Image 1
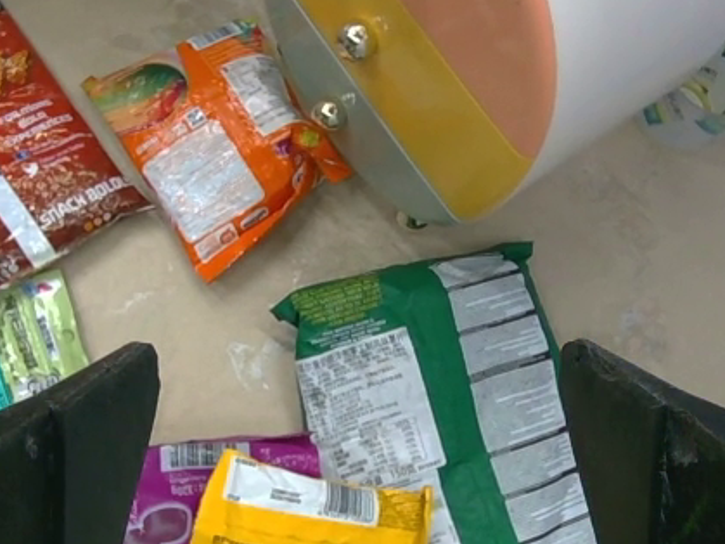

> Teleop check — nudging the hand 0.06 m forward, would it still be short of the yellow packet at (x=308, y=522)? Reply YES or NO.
NO
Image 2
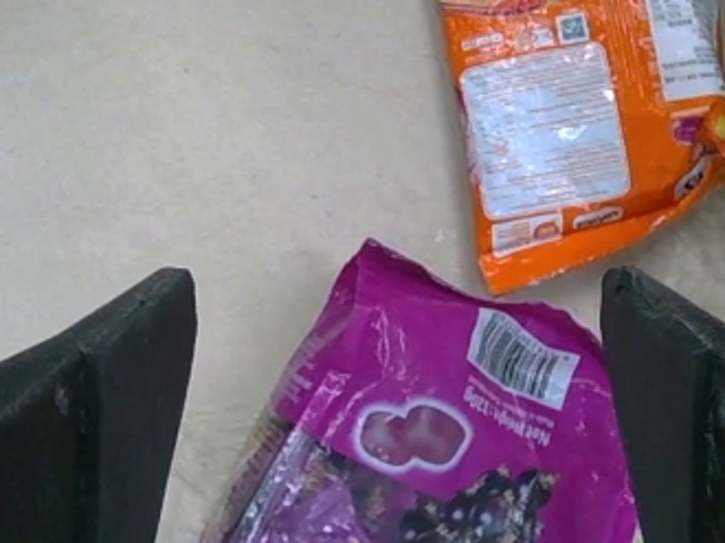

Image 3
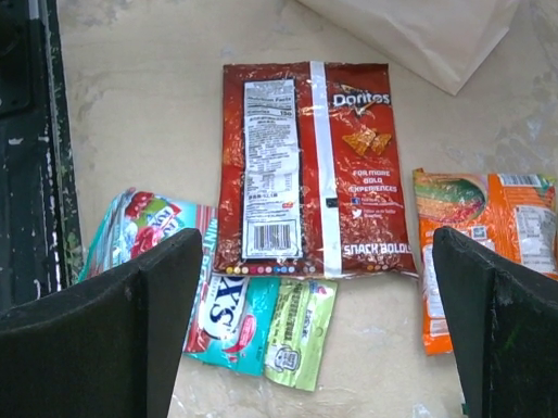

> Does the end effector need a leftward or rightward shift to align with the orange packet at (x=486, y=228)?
Right
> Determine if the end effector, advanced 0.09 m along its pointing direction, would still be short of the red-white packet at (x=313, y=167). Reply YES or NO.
YES
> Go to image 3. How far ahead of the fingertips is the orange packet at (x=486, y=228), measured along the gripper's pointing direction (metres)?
0.121 m
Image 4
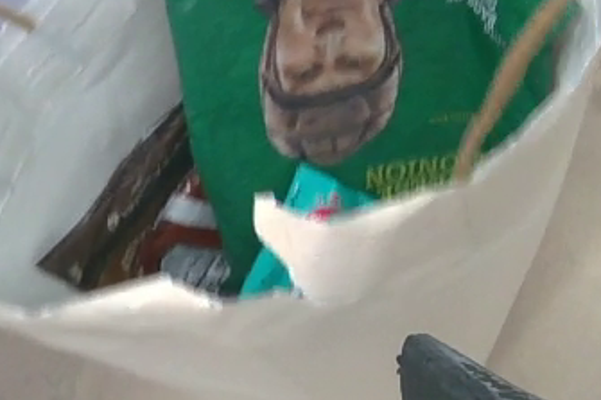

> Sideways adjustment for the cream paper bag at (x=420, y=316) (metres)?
Right 0.086 m
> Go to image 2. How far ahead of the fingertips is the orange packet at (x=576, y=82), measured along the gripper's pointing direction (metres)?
0.167 m
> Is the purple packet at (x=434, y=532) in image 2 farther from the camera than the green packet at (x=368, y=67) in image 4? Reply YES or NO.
NO
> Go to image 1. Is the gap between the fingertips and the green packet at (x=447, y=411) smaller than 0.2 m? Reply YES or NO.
NO
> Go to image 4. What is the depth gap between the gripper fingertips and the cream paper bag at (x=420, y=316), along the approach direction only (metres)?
0.085 m
